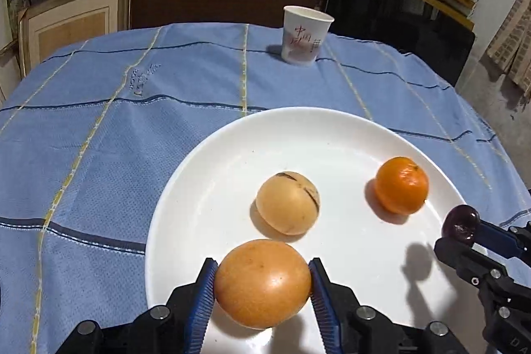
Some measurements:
20mm of clearance, enough for the pale yellow round fruit @ (287, 200)? Answer: No
Who's closer to the camera, the paper cup @ (305, 25) or the pale yellow round fruit @ (287, 200)? Reply in plain English. Answer: Of the pale yellow round fruit @ (287, 200) and the paper cup @ (305, 25), the one nearer the lens is the pale yellow round fruit.
